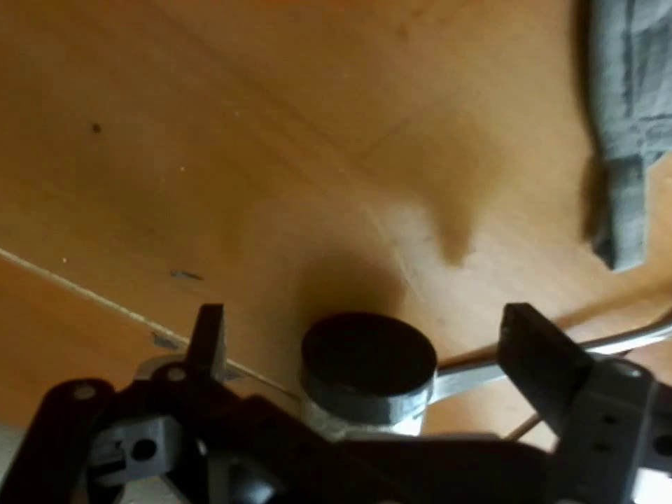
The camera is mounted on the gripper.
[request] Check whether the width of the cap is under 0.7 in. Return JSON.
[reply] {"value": false}
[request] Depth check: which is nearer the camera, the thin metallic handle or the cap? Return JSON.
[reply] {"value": "cap"}
